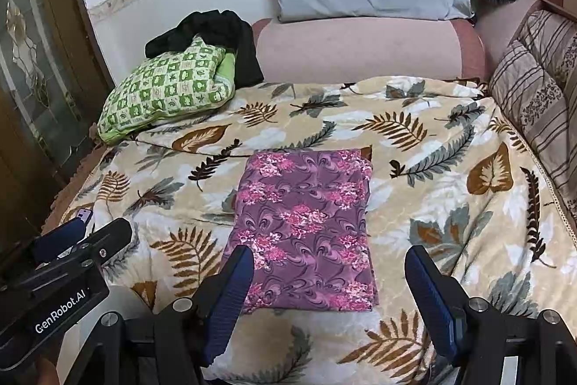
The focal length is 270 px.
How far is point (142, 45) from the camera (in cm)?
96.1
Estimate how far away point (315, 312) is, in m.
0.34
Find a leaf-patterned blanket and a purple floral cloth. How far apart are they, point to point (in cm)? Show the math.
Leaf-patterned blanket: pixel (456, 184), depth ≈ 46.6 cm
Purple floral cloth: pixel (299, 205), depth ≈ 42.6 cm
Offset in the image plane ≈ 28.7 cm
Depth offset = 46.6 - 42.6 = 4.0 cm
Straight-line distance = sqrt(offset in the image plane^2 + depth offset^2) = sqrt(28.7^2 + 4.0^2) = 29.0 cm
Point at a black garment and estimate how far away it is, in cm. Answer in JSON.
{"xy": [224, 29], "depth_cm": 73.3}
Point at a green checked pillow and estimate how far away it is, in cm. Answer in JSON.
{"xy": [172, 85], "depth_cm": 66.1}
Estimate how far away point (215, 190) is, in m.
0.53
